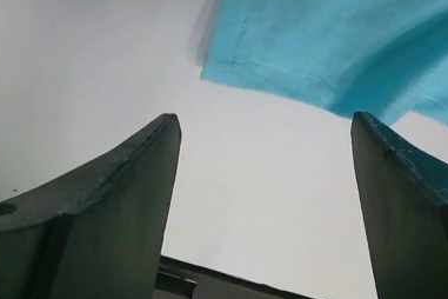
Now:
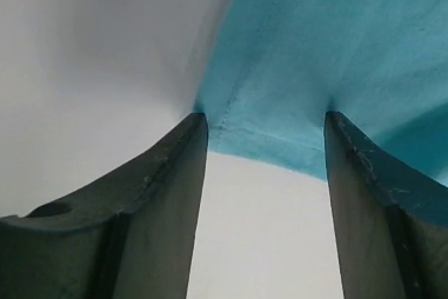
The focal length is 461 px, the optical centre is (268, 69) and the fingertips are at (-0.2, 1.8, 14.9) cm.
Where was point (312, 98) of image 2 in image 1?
[307, 29]
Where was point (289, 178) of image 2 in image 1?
[289, 106]
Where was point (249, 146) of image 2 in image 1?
[256, 78]
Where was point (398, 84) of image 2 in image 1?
[374, 13]
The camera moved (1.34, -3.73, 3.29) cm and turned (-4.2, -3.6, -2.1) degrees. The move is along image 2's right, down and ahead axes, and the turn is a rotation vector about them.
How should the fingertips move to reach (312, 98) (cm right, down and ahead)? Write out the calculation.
Match in image 1: (307, 29)
Lens distortion: small
With the camera's turn undone = (307, 29) rotated by (4.2, 3.6, 2.1) degrees = (339, -4)
Shift in y = -4 - 98 = -102 px
Pixels from centre = -4 - 69 = -73 px
Depth = (focal length × move down - pixels from centre × move ahead) / shift = (461 × (-3.73) - (-73) × 3.29) / (-102) = (-1719.53 - (-240.17)) / (-102) = -1479.36 / (-102) = 14.5 cm
Right of the camera = (x - centre x) × depth / focal length = (312 - 268) × 14.5 / 461 = 1.4 cm
Down from the camera = (y - centre y) × depth / focal length = (98 - 69) × 14.5 / 461 = 0.9 cm
From the fingertips = (right, down, depth) - fingertips = (1.4, 0.9, 14.5) - (-0.2, 1.8, 14.9) = (1.6, -0.9, -0.4) cm
Between the fingers? yes
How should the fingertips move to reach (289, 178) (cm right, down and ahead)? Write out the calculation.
Match in image 1: (289, 106)
Lens distortion: small
With the camera's turn undone = (289, 106) rotated by (4.2, 3.6, 2.1) degrees = (317, 73)
Shift in y = 73 - 178 = -105 px
Pixels from centre = 73 - 69 = 4 px
Depth = (focal length × move down - pixels from centre × move ahead) / shift = (461 × (-3.73) - 4 × 3.29) / (-105) = (-1719.53 - 13.16) / (-105) = -1732.69 / (-105) = 16.5 cm
Right of the camera = (x - centre x) × depth / focal length = (289 - 268) × 16.5 / 461 = 0.8 cm
Down from the camera = (y - centre y) × depth / focal length = (178 - 69) × 16.5 / 461 = 3.9 cm
From the fingertips = (right, down, depth) - fingertips = (0.8, 3.9, 16.5) - (-0.2, 1.8, 14.9) = (1.0, 2.1, 1.6) cm
Between the fingers? no
